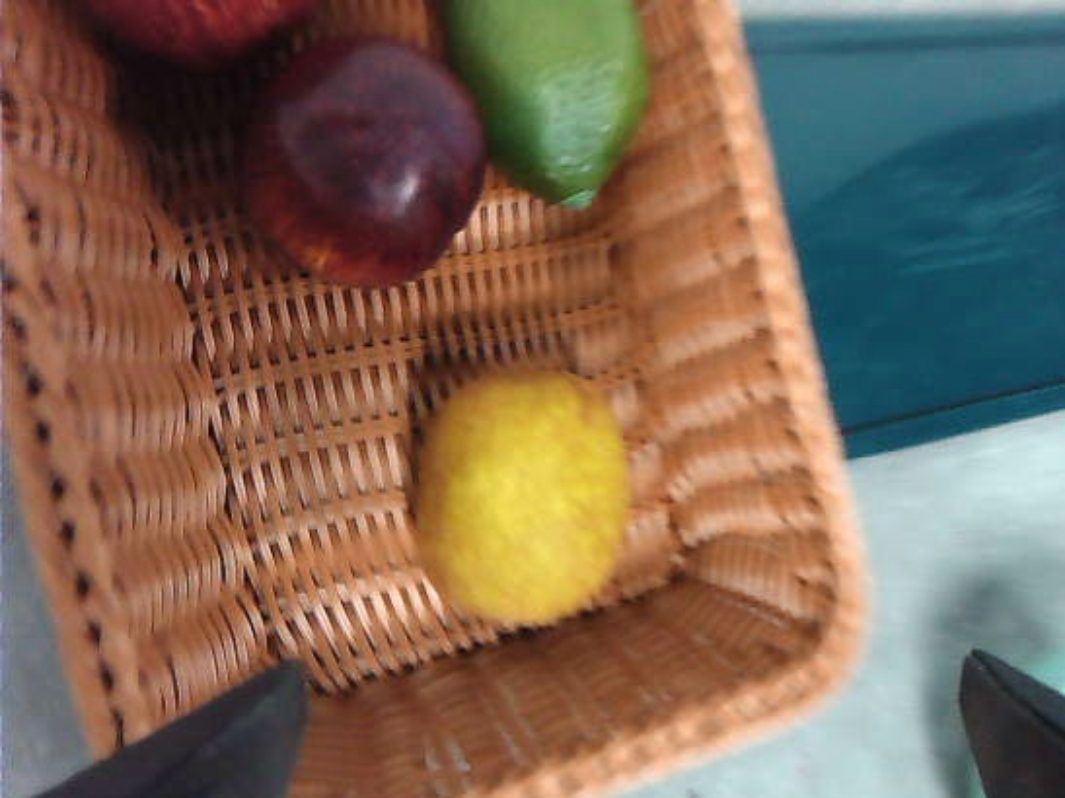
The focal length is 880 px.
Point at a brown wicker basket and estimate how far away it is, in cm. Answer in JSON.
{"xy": [770, 368], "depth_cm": 25.4}
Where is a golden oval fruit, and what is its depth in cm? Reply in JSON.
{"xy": [520, 495], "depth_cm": 23.0}
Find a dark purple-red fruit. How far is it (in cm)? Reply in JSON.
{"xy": [365, 156], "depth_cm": 21.1}
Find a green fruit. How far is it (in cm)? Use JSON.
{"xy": [553, 78], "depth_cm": 23.6}
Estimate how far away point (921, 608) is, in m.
0.337
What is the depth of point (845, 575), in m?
0.250
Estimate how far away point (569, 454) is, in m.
0.236
